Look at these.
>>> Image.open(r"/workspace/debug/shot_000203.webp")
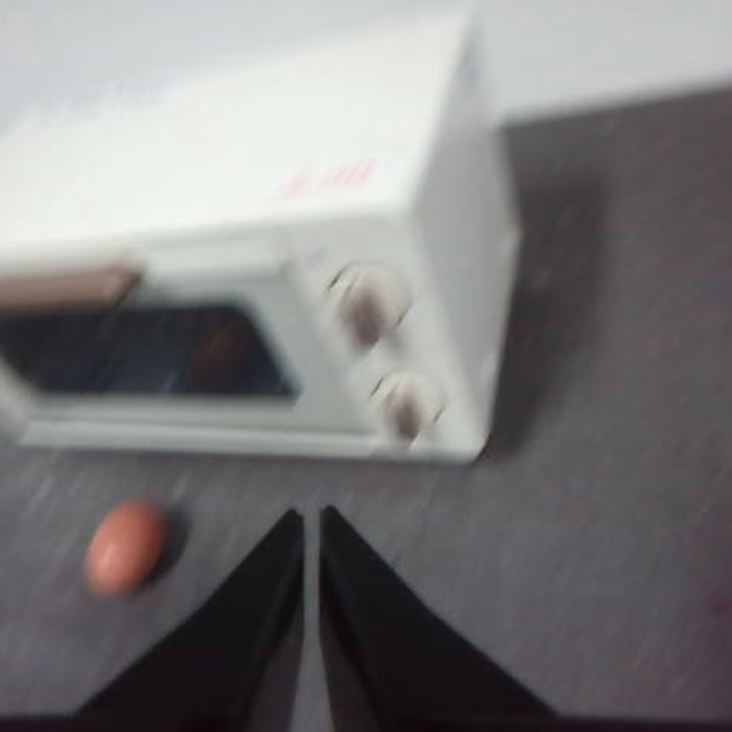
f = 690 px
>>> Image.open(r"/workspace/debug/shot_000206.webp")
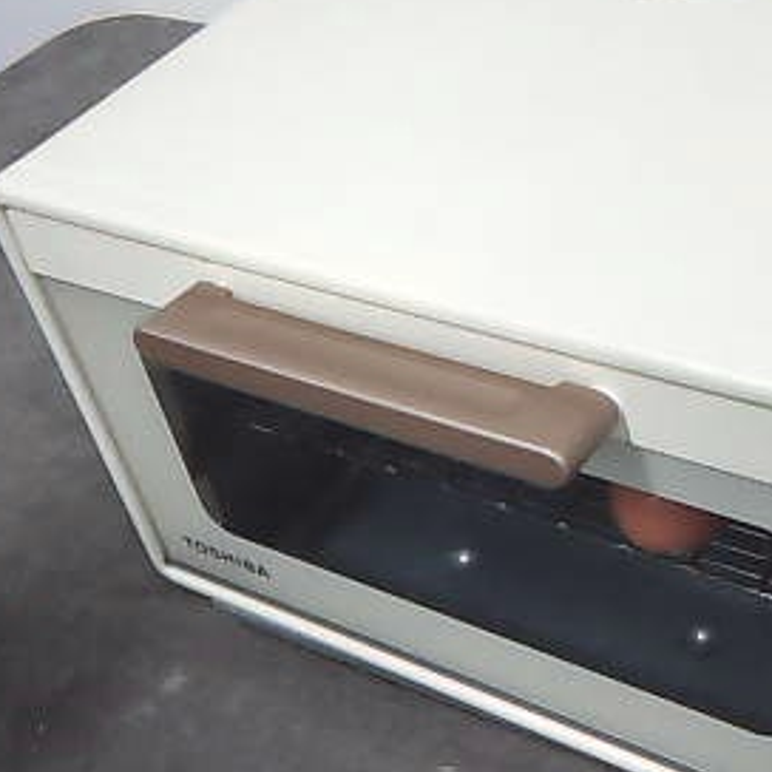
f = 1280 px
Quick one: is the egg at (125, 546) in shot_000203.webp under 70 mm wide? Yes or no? Yes.
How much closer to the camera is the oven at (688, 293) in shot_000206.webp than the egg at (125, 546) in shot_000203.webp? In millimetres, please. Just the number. 109
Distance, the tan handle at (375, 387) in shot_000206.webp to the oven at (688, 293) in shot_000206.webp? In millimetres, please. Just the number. 81
